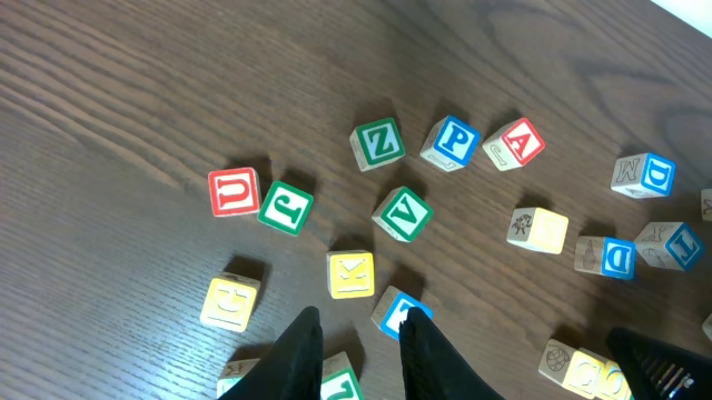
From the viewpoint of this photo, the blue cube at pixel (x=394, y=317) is 255 mm away.
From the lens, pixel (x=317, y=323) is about 88 mm away.
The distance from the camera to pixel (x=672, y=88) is 346 mm.
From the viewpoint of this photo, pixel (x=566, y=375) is 277 mm away.
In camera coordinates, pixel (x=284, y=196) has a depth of 247 mm.
